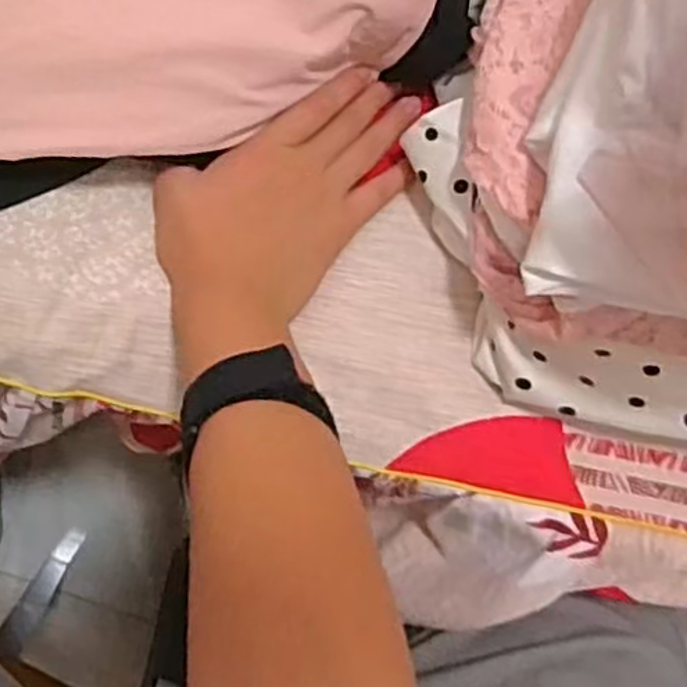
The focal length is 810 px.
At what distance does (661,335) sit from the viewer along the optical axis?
0.448 meters

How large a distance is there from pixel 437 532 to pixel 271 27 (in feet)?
1.085

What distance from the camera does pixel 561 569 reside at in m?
0.507

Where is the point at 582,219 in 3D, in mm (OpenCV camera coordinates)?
(100, -58, 388)

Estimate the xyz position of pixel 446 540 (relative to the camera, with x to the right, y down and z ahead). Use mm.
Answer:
(55, 115, 565)

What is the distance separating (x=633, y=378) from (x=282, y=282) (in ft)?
0.617

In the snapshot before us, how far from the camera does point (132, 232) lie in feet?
1.500

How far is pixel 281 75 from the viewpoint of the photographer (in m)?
0.428

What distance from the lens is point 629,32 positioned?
368mm

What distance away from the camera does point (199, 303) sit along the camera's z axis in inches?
16.93

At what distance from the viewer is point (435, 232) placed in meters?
0.487

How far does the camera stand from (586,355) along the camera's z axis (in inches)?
19.05

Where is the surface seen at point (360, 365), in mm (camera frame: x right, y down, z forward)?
(4, 9, 481)

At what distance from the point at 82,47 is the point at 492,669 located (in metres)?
0.423

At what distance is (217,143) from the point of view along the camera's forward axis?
43.2 cm
